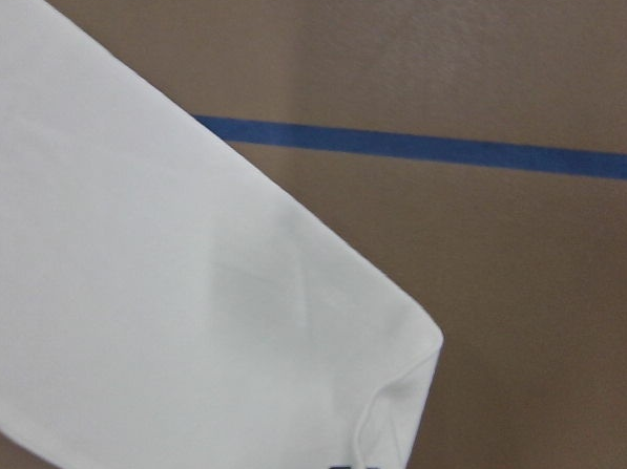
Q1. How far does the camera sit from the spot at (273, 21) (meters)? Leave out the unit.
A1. 0.210

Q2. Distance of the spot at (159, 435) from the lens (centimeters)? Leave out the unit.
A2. 21.0

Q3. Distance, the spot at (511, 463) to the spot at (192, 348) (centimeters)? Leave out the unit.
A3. 13.9

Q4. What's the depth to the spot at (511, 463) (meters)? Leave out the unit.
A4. 0.193

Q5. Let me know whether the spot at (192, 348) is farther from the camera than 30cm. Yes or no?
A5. No

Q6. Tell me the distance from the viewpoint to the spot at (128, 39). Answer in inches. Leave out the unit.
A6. 8.6

